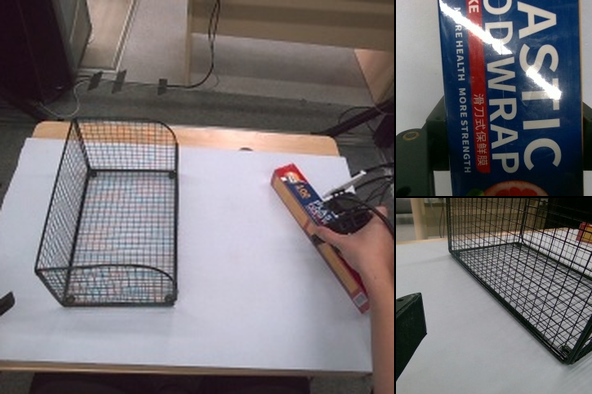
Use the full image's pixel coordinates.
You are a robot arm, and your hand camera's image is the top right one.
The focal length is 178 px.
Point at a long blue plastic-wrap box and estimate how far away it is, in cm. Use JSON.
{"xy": [510, 98], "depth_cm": 6.8}
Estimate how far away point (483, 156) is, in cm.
7.1
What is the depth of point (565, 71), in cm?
6.7
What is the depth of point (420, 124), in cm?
11.4
